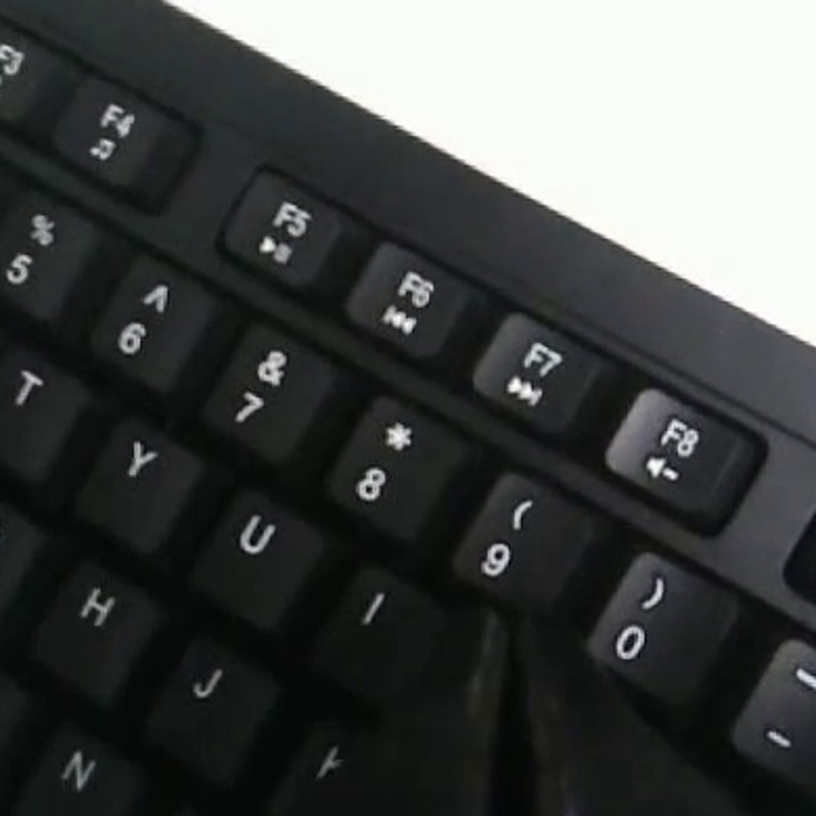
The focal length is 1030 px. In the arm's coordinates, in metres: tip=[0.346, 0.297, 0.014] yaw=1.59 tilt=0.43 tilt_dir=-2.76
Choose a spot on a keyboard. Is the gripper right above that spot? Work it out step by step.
Keyboard: pixel (356, 580)
Spot straight below the gripper: (514, 731)
Gap right in the picture: about -0.021 m
Gap up in the picture: about 0.017 m
Picture right, in the arm's axes = (cos(yaw), sin(yaw)) = (cos(1.59), sin(1.59)) = (-0.019, 1.000)
Picture up, in the arm's axes = (-sin(yaw), cos(yaw)) = (-1.000, -0.019)
Move = gap right * picture right + gap up * picture up = -0.021 * (-0.019, 1.000) + 0.017 * (-1.000, -0.019) = (-0.017, -0.021) m
Target = tip + move = (0.346, 0.297) + (-0.017, -0.021) = (0.329, 0.276) m
Distance to move = sqrt((-0.017)^2 + (-0.021)^2) = 0.027 m
Lined up (within 0.02 m)? 0.027 >= 0.02, so no
